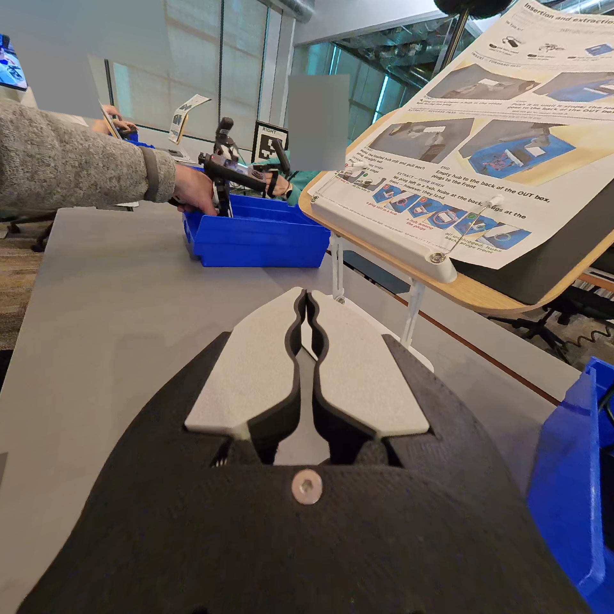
Question: From the camera, how far is the spot at pixel column 316, row 391? (in centimetres)
Answer: 7.4cm

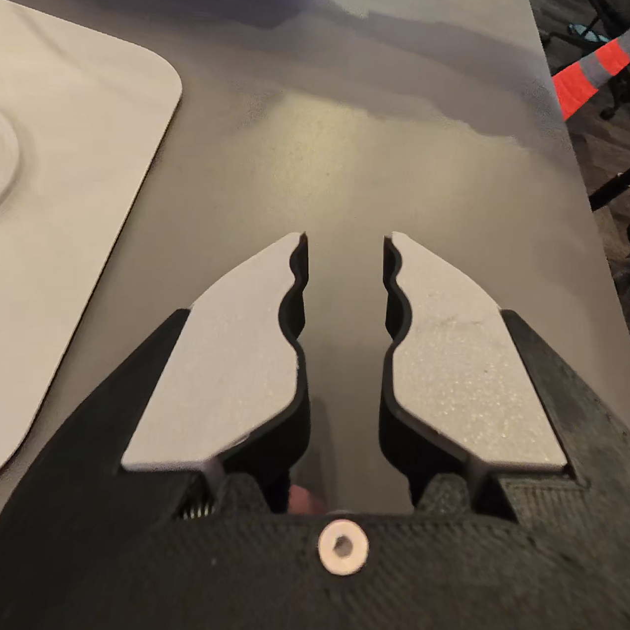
Question: From the camera, how far is the spot at pixel column 83, row 134? (in centimetres)
Answer: 18.4cm

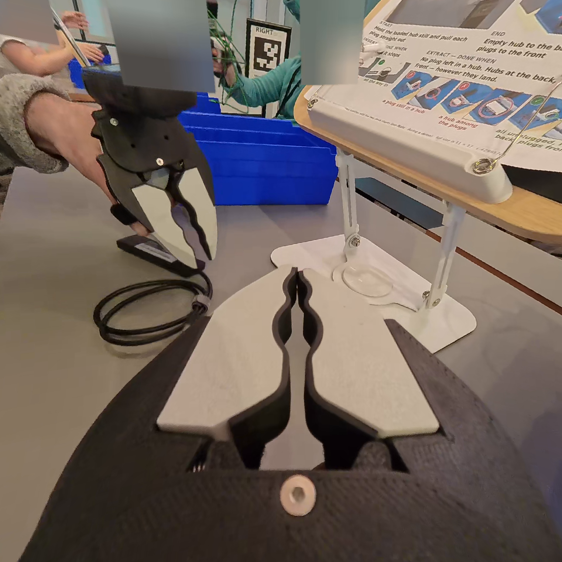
Question: From the camera, how far is the spot at pixel column 464, row 272? (in centimetres)
Answer: 41.5cm

